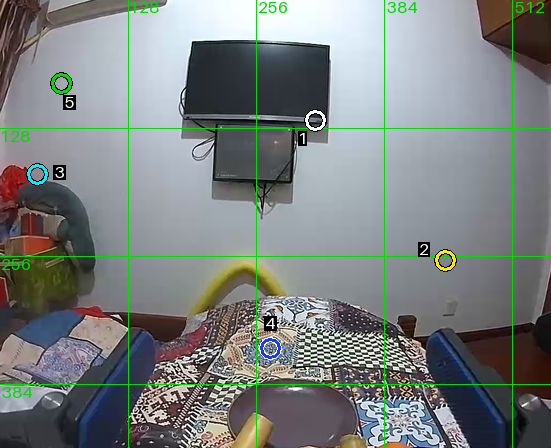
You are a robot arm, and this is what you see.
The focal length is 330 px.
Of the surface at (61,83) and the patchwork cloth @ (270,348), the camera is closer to the patchwork cloth @ (270,348).
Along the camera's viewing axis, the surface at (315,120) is 155cm out.
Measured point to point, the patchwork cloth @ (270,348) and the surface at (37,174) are 177cm apart.
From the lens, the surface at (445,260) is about 173cm away.
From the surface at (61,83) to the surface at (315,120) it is 152cm.
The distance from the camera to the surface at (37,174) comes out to 158cm.
